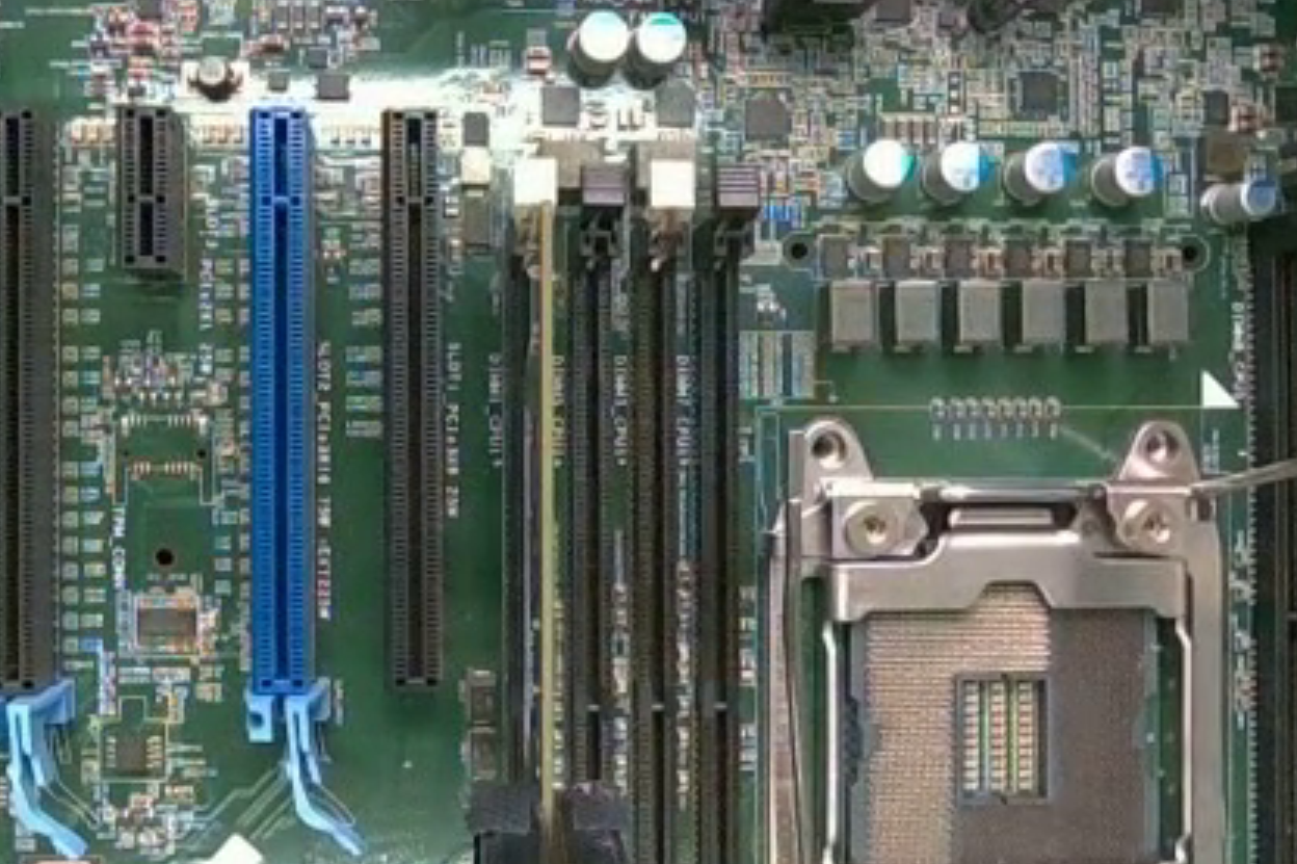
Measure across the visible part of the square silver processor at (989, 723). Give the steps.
Real span ~ 7.6 cm
Opposite edges: (768, 723), (1223, 723)
Span in pixels = 1223 - 768 = 455 px
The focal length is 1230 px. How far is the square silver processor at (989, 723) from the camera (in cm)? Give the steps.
Depth = focal length * real span / span in pixels = 1230 * 7.6 / 455 = 20.5 cm
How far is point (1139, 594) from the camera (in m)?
0.197
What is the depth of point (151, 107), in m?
0.189
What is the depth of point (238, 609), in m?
0.196
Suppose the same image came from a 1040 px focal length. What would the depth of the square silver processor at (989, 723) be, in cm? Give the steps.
Depth = focal length * real span / span in pixels = 1040 * 7.6 / 455 = 17.4 cm
